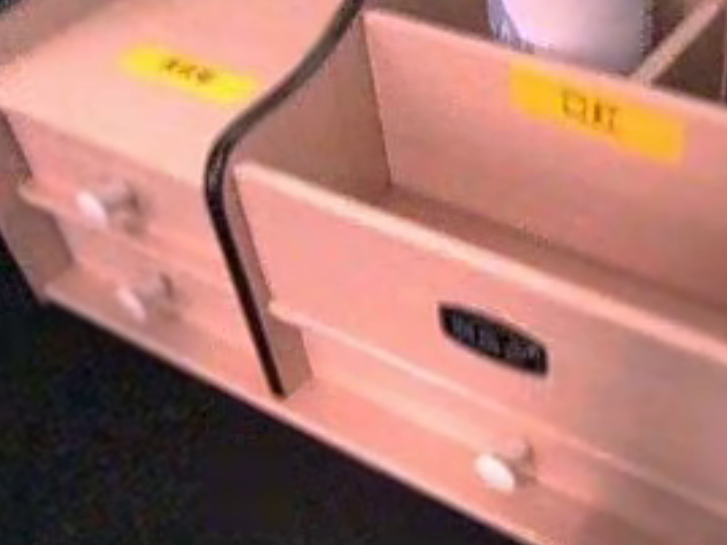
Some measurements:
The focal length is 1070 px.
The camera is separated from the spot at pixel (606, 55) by 27.4 cm.
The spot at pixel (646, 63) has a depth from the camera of 26.8 cm.
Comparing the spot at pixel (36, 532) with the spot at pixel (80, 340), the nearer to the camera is the spot at pixel (36, 532).
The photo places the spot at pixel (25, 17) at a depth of 35.1 cm.
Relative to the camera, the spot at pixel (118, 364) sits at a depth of 36.5 cm.
